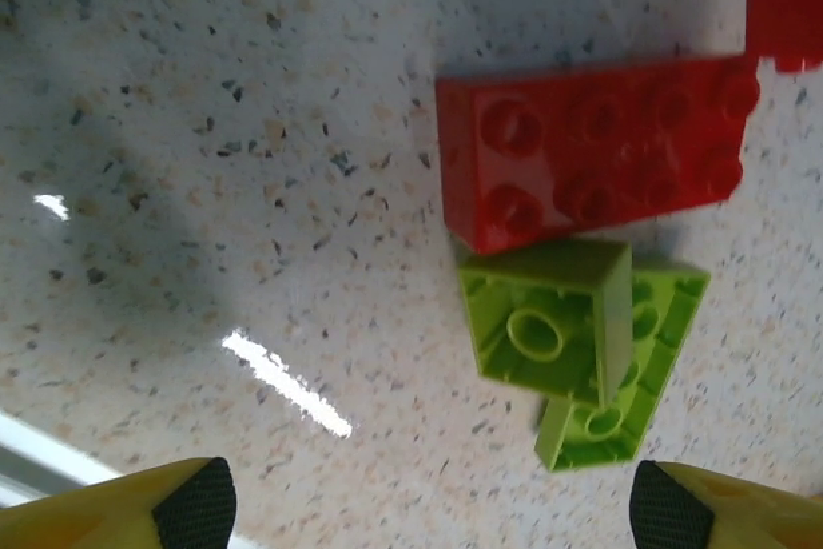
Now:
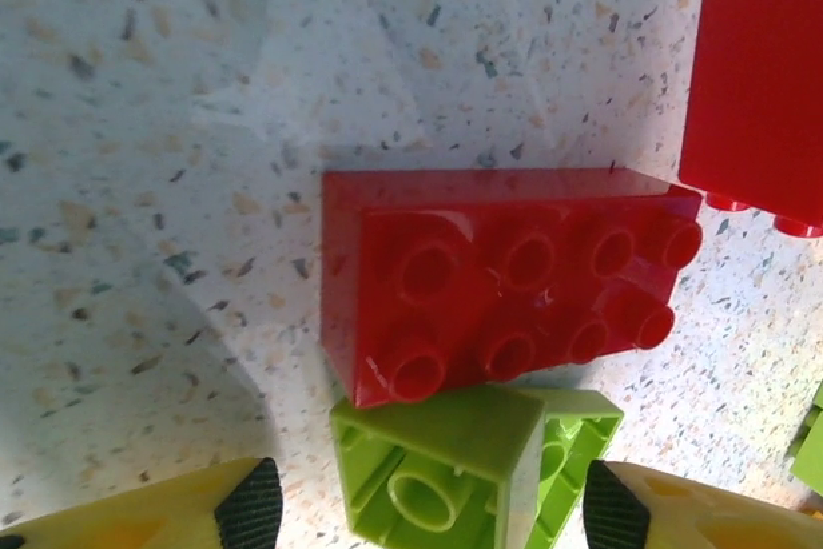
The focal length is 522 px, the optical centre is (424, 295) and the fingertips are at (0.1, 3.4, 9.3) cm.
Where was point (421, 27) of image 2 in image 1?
out of view
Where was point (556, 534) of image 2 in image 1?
[658, 395]
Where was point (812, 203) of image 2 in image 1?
out of view
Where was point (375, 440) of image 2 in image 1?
[494, 286]
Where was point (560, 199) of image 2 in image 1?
[625, 69]
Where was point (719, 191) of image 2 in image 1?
[783, 50]
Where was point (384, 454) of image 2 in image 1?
[502, 308]
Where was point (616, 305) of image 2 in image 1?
[686, 162]
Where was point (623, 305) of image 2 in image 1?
[693, 162]
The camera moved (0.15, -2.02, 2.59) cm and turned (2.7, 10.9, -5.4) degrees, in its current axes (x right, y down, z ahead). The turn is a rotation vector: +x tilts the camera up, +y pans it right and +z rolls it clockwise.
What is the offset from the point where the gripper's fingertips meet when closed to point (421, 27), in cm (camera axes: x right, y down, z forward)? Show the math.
Match in image 1: out of view, so can't triangulate
Estimated depth ≈ 7.6 cm
Right of the camera = (x - centre x) · depth / focal length = (421 - 424) · 7.6 / 522 = 0.0 cm
Down from the camera = (y - centre y) · depth / focal length = (27 - 295) · 7.6 / 522 = -3.9 cm
From the fingertips = (right, down, depth) - fingertips = (0.0, -3.9, 7.6) - (0.1, 3.4, 9.3) = (-0.1, -7.3, -1.7) cm
Between the fingers? no
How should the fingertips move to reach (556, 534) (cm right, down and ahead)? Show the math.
Match in image 1: (658, 395)
Lens distortion: small
Corrected for the turn = (658, 395) rotated by (-2.7, -10.9, 5.4) degrees = (538, 430)
Shift in y = 430 - 534 = -104 px
Pixels from centre = 430 - 295 = 135 px
Depth = (focal length · move down - pixels from centre · move ahead) / shift = (522 · (-2.02) - 135 · 2.59) / (-104) = (-1054.44 - 349.65) / (-104) = -1404.09 / (-104) = 13.5 cm
Right of the camera = (x - centre x) · depth / focal length = (556 - 424) · 13.5 / 522 = 3.4 cm
Down from the camera = (y - centre y) · depth / focal length = (534 - 295) · 13.5 / 522 = 6.2 cm
From the fingertips = (right, down, depth) - fingertips = (3.4, 6.2, 13.5) - (0.1, 3.4, 9.3) = (3.3, 2.8, 4.2) cm
Between the fingers? no
